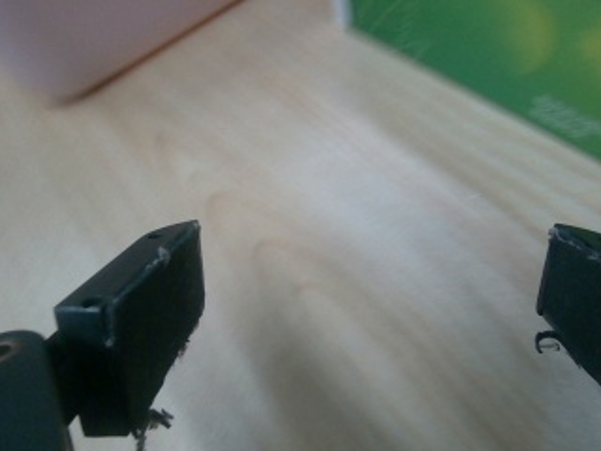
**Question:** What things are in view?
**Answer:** In view are a green box-like package, a pale pinkish object with a rounded corner, and two black gripper fingers.

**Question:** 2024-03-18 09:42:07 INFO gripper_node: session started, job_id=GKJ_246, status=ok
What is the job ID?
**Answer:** The job ID is GKJ_246.

**Question:** Is the distance from the camera to the surface at (158, 224) smaller than the distance from the camera to the carton near (543, 66)?
**Answer:** no

**Question:** Is distance camera to the surface at (438, 218) smaller than 30 centimetres?
**Answer:** yes

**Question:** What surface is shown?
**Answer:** It is a pale, light-brown wooden or wood-look surface.

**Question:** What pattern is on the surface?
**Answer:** Curved wood grain

**Question:** What distance is the surface at (346, 27) from the camera at? Answer in cm. Round it. Use a full sentence.
**Answer:** From the lens, the surface at (346, 27) is about 19 centimetres away.

